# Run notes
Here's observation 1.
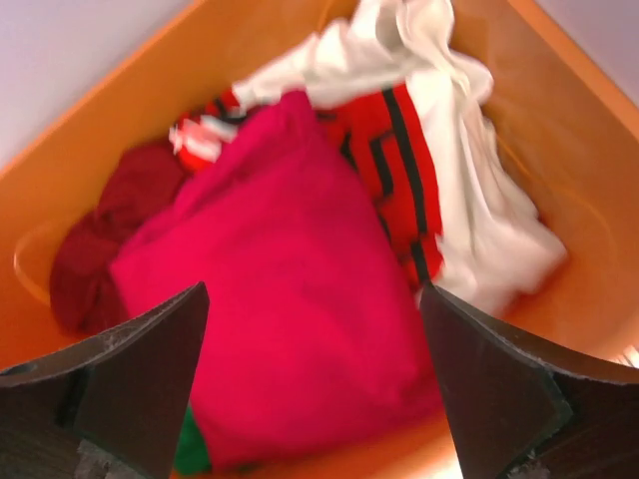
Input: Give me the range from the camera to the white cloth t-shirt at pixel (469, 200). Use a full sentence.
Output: From the lens, the white cloth t-shirt at pixel (469, 200) is about 9.3 inches away.
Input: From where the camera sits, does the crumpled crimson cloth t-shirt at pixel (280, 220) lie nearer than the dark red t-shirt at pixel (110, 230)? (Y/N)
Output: Y
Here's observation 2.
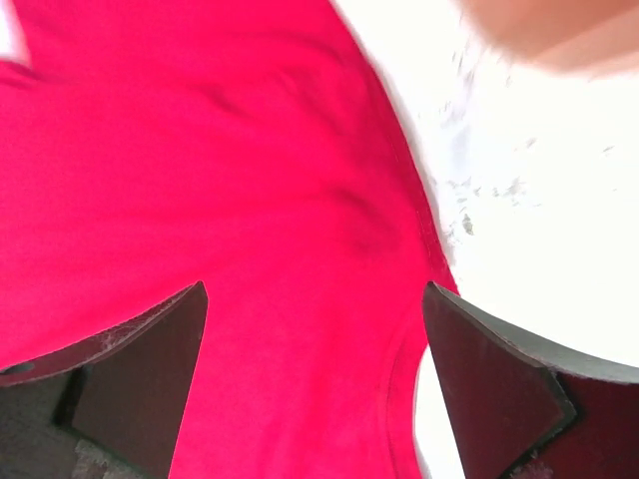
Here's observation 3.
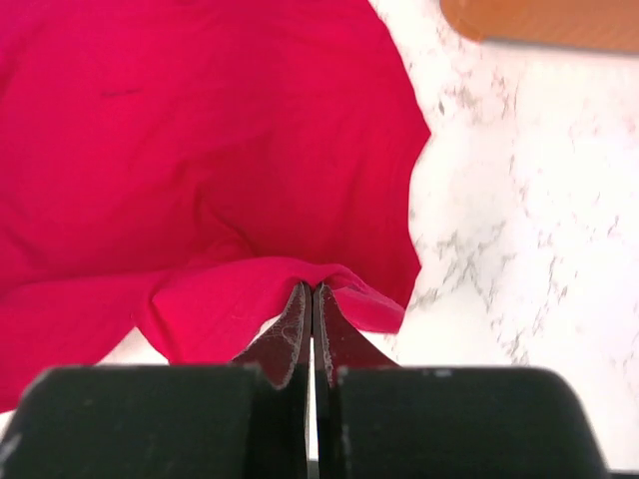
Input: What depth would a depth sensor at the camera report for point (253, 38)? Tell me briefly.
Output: Point (253, 38) lies at roughly 16.0 inches from the camera.
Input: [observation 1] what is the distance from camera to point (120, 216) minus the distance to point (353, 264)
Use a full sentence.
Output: The offset in depth of point (120, 216) relative to point (353, 264) is 2.9 inches.
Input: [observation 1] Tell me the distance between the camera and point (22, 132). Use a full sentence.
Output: Seen from the camera, point (22, 132) lies at a depth of 10.1 inches.
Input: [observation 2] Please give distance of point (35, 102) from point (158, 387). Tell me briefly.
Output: Going straight from point (35, 102) to point (158, 387) covers 10.5 inches.
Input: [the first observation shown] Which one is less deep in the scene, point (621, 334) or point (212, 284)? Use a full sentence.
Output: Measured from the camera, the closer of point (621, 334) and point (212, 284) is point (621, 334).
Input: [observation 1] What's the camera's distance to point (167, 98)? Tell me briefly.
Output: In camera coordinates, point (167, 98) has a depth of 10.2 inches.
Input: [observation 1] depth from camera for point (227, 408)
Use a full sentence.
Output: From where the picture was taken, point (227, 408) is about 10.5 inches away.
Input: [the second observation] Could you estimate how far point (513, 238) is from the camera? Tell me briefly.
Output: Point (513, 238) sits 8.7 inches from the camera.
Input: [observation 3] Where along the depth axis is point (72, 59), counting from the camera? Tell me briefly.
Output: Looking through the camera, point (72, 59) is about 15.6 inches away.
